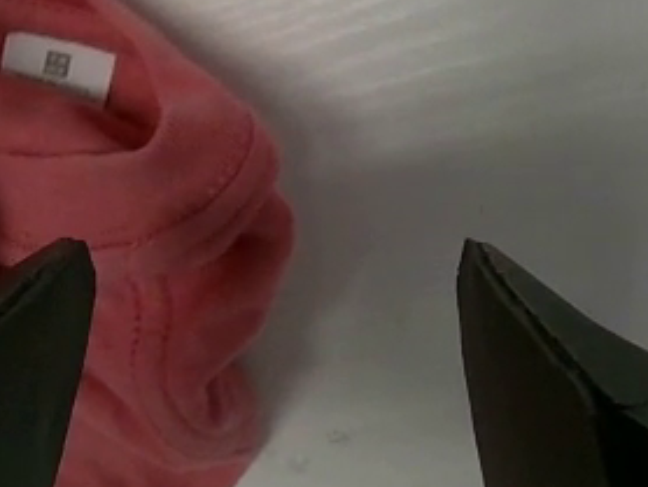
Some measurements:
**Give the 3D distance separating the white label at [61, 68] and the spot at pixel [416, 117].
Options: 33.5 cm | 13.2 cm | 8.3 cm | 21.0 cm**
8.3 cm

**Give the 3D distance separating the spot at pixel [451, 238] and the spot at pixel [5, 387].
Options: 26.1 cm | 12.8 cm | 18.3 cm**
12.8 cm

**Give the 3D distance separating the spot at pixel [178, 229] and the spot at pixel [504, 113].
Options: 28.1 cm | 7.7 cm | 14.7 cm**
7.7 cm

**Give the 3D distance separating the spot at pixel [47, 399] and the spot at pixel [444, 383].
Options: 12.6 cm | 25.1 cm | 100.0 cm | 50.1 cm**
12.6 cm

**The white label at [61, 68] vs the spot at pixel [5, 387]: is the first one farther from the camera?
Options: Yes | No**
Yes

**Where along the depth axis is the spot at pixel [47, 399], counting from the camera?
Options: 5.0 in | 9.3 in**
5.0 in

